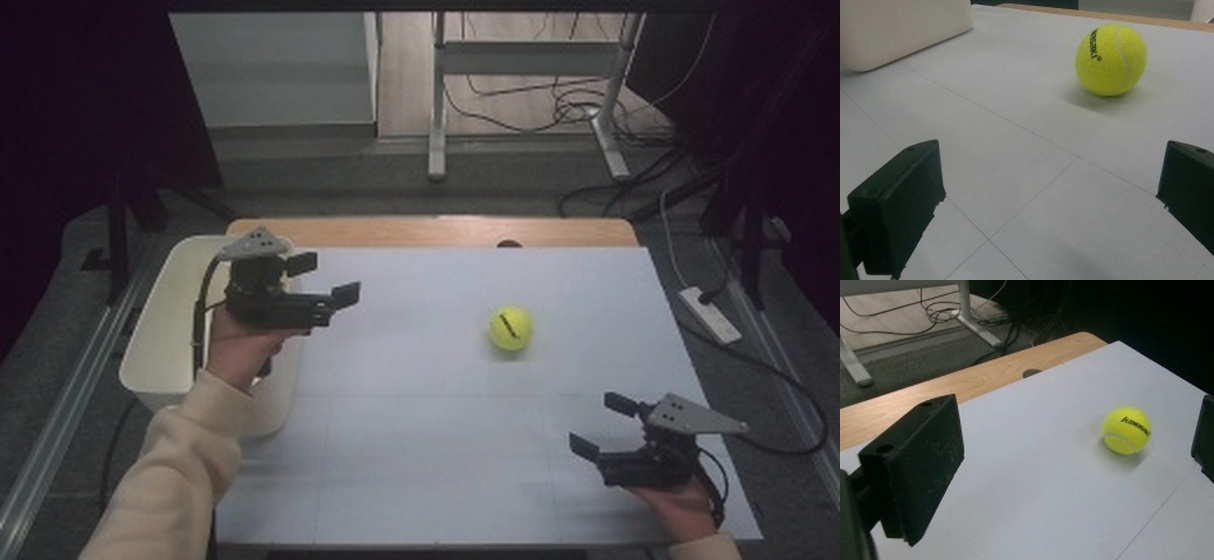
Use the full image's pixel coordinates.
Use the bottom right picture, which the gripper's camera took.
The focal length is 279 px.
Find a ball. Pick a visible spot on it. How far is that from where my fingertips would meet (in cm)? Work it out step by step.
Where the fingertips would meet: pixel (1072, 421), depth ≈ 10.8 cm
Ball: pixel (1128, 430), depth ≈ 36.2 cm
Ahead = object depth − fingertip depth = 36.2 − 10.8 = 25.4 cm
Right of the fingertips ≈ 8.5 cm
Down from the fingertips ≈ 0.0 cm
Distance = √(ahead² + right² + down²) = √(25.4² + 8.5² + 0.0²) = 26.8 cm
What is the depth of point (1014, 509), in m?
0.313
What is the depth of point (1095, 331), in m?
1.573
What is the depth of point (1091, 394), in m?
0.496
